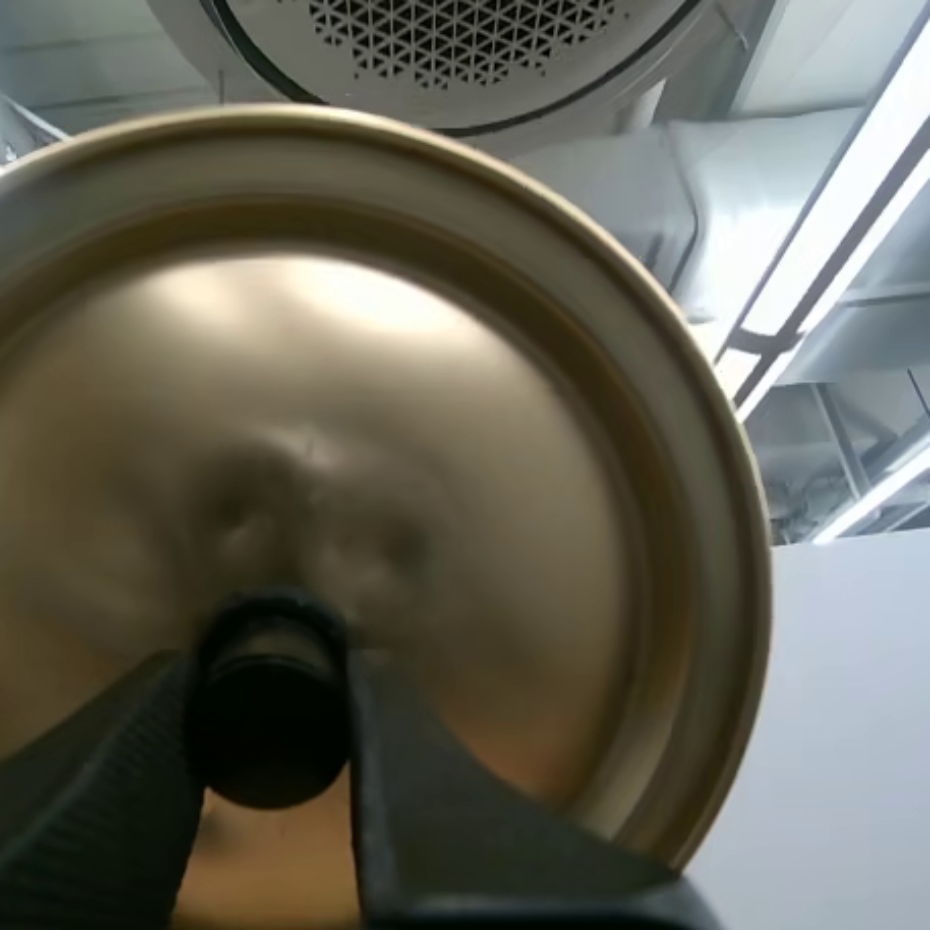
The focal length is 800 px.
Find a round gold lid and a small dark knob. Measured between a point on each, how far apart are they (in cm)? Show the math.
Round gold lid: at (60, 465), depth ≈ 14.3 cm
Small dark knob: at (271, 715), depth ≈ 11.5 cm
Offset across the image ≈ 5.6 cm
Depth offset = 14.3 - 11.5 = 2.8 cm
Distance = sqrt(offset across the image^2 + depth offset^2) = sqrt(5.6^2 + 2.8^2) = 6.3 cm
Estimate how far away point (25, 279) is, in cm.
13.4
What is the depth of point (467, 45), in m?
1.343
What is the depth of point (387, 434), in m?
0.143
